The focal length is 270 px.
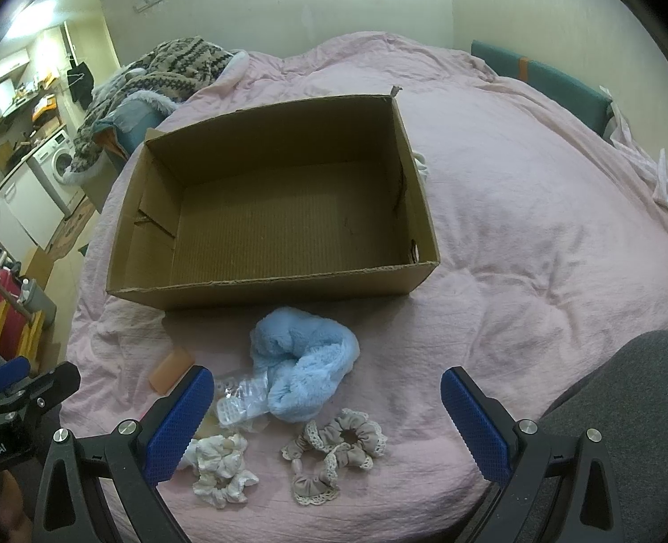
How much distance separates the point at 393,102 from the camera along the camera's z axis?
0.230 meters

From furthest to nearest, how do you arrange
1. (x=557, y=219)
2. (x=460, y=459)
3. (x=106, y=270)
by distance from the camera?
1. (x=106, y=270)
2. (x=557, y=219)
3. (x=460, y=459)

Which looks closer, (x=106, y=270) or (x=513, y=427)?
(x=513, y=427)

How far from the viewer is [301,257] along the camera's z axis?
28.9 cm

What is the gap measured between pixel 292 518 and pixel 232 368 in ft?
0.466

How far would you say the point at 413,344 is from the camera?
21.7 cm

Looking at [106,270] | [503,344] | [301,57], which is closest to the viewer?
[503,344]

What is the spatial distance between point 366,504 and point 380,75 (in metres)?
1.253

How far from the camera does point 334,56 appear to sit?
1.077 metres

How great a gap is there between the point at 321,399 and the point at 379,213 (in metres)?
0.211

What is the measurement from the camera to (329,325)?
0.194 metres

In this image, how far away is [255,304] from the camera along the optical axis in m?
0.258

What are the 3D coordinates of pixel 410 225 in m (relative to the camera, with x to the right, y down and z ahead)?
(0.068, -0.041, 0.236)

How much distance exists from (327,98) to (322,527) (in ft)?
1.175

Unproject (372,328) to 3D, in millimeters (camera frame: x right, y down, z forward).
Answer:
(34, 50, 237)

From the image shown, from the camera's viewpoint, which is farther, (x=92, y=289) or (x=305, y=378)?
(x=92, y=289)

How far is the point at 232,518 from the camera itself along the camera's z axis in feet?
0.421

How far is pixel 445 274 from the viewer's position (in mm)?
280

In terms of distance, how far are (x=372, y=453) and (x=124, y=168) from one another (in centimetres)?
64.8

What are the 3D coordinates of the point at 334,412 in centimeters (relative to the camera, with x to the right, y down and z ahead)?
(0.1, 10.9, 19.3)

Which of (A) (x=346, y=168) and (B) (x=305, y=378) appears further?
(A) (x=346, y=168)

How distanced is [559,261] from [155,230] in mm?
488

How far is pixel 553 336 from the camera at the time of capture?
0.190m
